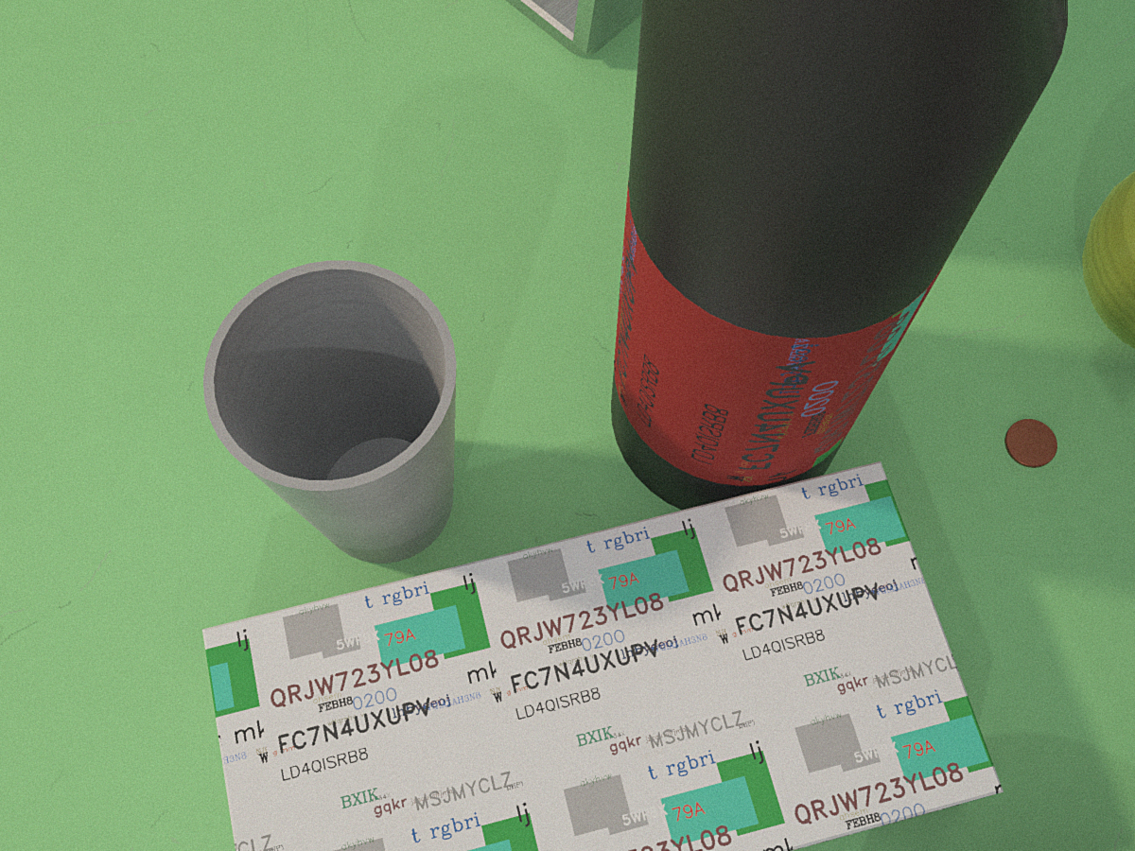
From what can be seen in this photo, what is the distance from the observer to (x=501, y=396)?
47.9 cm

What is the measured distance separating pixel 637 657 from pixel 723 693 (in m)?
0.029

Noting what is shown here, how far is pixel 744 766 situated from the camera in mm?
385

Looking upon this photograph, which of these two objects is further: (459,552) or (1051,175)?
(1051,175)

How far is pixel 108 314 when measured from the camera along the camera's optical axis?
492 mm

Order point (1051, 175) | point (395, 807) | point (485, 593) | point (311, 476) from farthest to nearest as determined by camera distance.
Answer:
point (1051, 175), point (311, 476), point (485, 593), point (395, 807)

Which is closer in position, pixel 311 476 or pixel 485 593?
pixel 485 593

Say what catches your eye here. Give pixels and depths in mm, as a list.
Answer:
- box (611,691): 393 mm
- cup (341,403): 438 mm

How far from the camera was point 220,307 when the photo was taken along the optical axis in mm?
493

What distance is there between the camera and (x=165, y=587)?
0.451 m

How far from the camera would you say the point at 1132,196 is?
1.459ft

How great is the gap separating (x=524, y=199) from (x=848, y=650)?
0.743ft

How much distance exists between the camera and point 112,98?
0.530m

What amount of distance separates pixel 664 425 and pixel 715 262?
0.369ft

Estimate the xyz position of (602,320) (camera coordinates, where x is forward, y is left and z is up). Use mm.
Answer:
(491, -14, 41)

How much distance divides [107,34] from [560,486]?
286 millimetres

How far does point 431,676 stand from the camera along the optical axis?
39.5cm

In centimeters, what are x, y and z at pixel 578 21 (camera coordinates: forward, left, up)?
(51.3, -0.4, 16.6)
